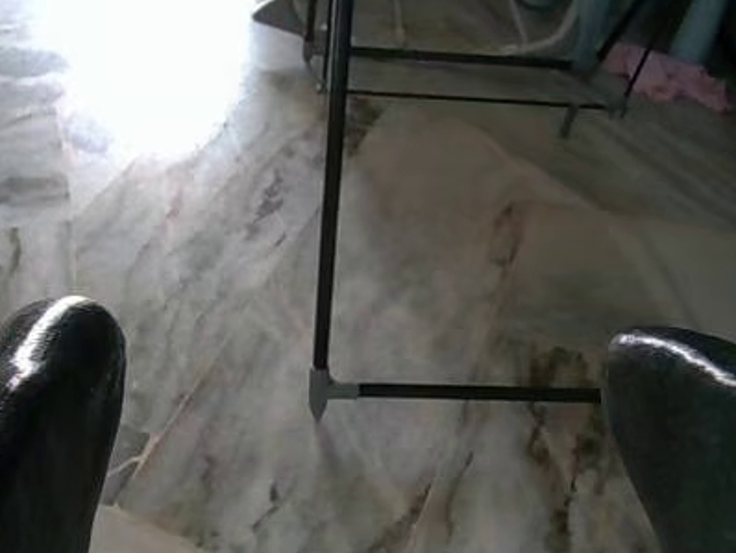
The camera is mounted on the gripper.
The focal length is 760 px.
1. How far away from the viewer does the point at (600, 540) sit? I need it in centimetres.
83 centimetres
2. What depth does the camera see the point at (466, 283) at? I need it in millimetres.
1065 millimetres
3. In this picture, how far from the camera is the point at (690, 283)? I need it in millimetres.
1128 millimetres
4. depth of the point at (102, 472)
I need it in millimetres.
93 millimetres
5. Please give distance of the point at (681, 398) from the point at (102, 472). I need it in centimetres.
7 centimetres
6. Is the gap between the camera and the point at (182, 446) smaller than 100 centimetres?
yes
